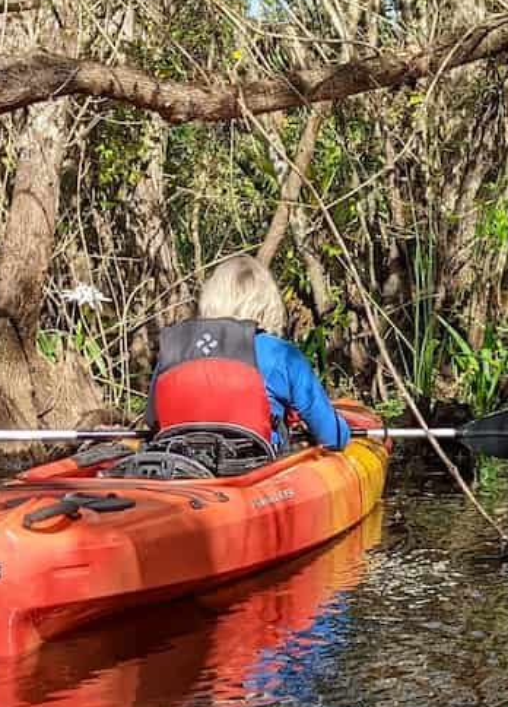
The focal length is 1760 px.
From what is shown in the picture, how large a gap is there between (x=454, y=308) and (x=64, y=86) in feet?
15.6

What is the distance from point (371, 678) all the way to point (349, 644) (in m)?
0.53

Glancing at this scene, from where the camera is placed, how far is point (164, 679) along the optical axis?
5.42 m

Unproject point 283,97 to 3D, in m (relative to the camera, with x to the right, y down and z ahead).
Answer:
(0.13, -1.14, 7.82)

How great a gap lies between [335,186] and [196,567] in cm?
609

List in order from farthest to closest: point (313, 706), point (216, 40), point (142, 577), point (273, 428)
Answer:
point (216, 40) → point (273, 428) → point (142, 577) → point (313, 706)

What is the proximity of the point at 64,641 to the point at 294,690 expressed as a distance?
1028 mm

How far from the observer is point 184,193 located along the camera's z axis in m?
12.0

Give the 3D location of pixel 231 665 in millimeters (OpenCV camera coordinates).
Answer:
(-71, 986, 5588)

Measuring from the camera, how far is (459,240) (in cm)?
1164

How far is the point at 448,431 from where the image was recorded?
7.45 m

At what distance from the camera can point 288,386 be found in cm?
715

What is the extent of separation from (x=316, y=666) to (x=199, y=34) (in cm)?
559

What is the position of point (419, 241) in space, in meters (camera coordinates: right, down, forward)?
(1.07, -0.72, 11.34)

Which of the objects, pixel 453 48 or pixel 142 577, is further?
pixel 453 48

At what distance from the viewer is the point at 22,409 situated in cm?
1015

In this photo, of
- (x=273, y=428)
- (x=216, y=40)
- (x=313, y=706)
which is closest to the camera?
(x=313, y=706)

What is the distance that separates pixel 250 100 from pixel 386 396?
4298mm

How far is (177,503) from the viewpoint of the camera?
620 cm

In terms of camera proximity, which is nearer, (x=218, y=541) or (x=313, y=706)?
(x=313, y=706)

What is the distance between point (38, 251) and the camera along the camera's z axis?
10.4 m

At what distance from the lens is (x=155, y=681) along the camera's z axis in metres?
5.40
